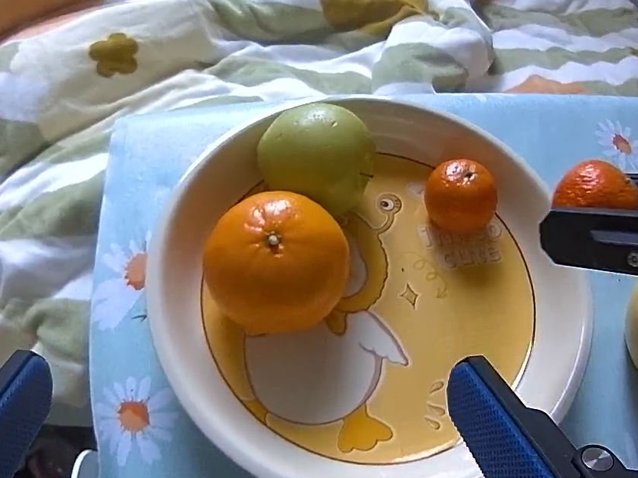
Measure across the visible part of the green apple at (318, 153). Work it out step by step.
True size ≈ 5.3 cm
Endpoints: (265, 130), (370, 176)
Size in pixels = √((370 − 265)² + (176 − 130)²) = 115 px
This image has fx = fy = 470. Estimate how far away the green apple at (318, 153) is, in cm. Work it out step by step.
Distance from the camera = focal length × true size ÷ size in pixels = 470 × 5.3 ÷ 115 = 21.7 cm
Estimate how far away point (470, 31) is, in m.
0.512
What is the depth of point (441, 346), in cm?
19.5
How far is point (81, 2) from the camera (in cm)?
66.1
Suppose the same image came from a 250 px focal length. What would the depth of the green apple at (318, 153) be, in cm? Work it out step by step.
Distance from the camera = focal length × true size ÷ size in pixels = 250 × 5.3 ÷ 115 = 11.5 cm
